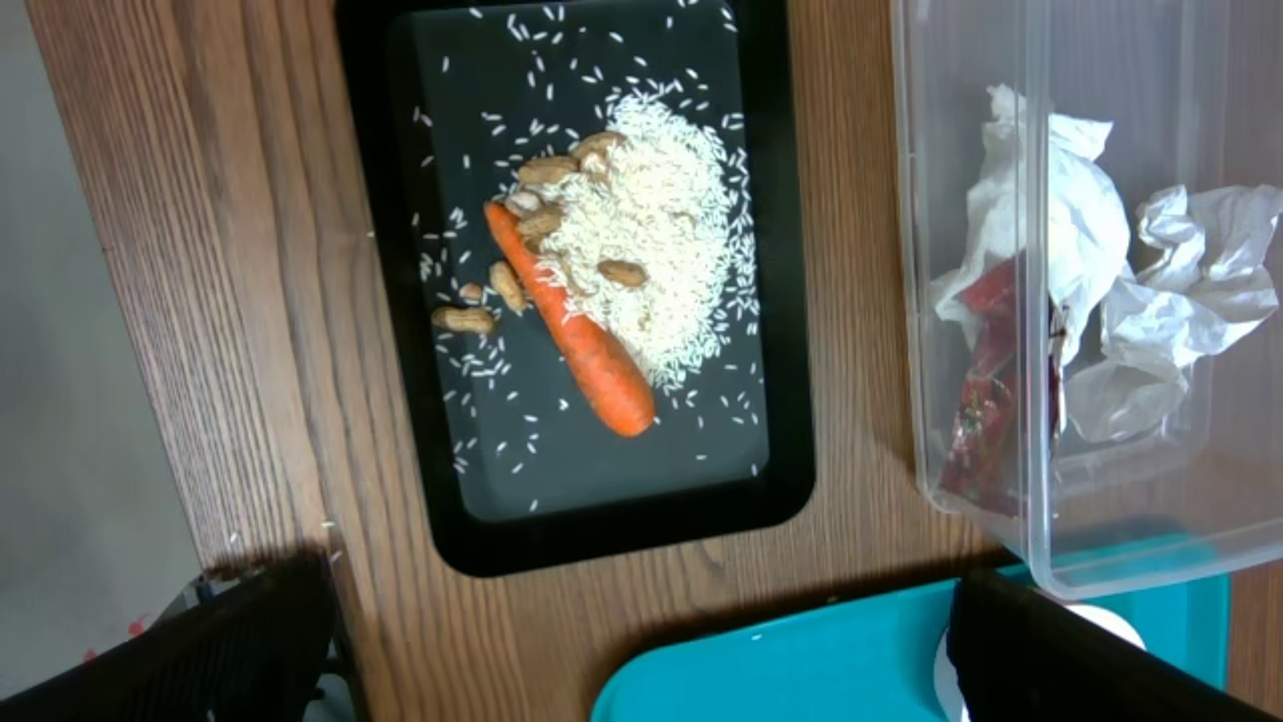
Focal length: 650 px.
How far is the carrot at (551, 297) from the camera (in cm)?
30.5
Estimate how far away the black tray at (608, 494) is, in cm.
32.1
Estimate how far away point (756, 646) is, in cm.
37.9
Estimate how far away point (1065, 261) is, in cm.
32.2
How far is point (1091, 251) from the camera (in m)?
0.326
